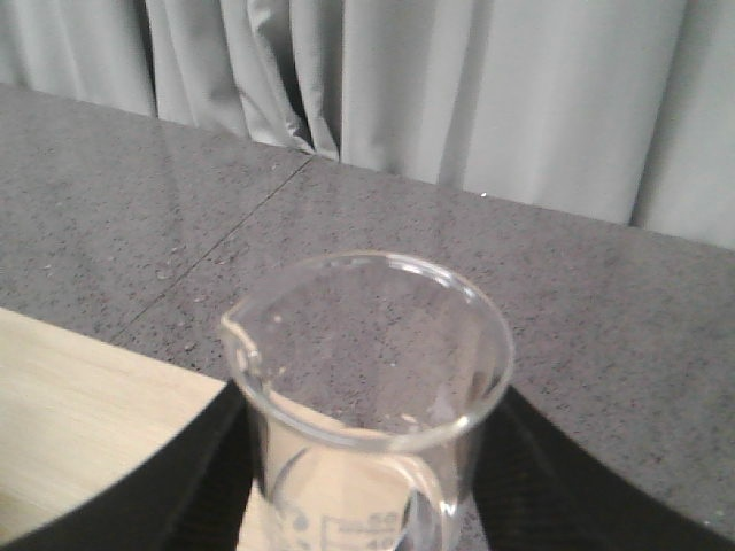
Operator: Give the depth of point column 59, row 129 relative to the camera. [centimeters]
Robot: 61.1 cm
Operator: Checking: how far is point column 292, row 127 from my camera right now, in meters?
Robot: 0.589 m
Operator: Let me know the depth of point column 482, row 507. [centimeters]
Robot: 10.7 cm
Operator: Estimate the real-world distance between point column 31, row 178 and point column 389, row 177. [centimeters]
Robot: 33.5 cm
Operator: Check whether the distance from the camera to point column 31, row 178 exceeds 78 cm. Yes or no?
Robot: No
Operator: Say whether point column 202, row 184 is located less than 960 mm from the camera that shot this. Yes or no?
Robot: Yes
